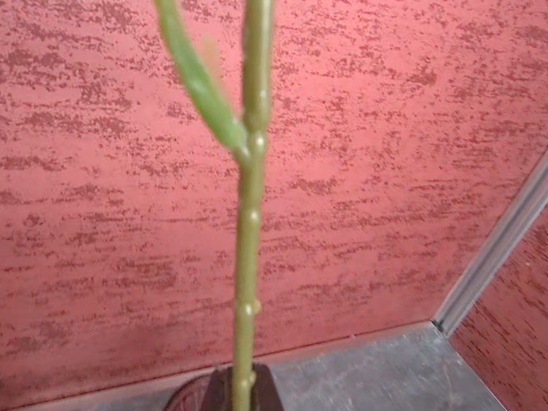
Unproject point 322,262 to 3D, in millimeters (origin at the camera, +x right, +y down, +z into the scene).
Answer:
(70, 79, 551)

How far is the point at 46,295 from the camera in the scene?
375 mm

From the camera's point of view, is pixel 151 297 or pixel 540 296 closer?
pixel 151 297

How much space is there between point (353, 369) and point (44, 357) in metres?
0.48

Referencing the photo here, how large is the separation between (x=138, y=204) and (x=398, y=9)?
0.32 m

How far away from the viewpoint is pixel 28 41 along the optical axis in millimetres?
236

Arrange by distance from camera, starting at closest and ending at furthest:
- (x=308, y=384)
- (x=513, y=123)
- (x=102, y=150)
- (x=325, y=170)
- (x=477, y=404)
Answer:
(x=102, y=150)
(x=325, y=170)
(x=513, y=123)
(x=308, y=384)
(x=477, y=404)

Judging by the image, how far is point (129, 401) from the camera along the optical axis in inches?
19.36

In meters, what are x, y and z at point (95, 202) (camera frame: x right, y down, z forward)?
(-0.177, -0.003, 0.334)

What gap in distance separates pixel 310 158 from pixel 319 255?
0.17 m

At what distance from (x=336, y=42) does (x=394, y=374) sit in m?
0.56

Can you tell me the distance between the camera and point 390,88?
1.331ft

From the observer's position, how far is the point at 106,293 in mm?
410

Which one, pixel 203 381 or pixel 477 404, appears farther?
pixel 477 404

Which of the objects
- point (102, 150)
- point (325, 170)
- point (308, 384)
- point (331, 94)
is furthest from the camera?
point (308, 384)

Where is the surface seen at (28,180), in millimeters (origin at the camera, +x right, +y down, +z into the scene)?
(-220, -21, 295)

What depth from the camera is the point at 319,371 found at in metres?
0.62

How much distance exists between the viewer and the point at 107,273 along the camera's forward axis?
1.286 ft

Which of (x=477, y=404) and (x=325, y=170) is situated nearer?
(x=325, y=170)

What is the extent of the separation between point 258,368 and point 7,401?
530mm

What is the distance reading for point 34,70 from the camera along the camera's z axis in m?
0.25

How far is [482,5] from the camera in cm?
39.2

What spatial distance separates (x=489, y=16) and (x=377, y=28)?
0.15 metres
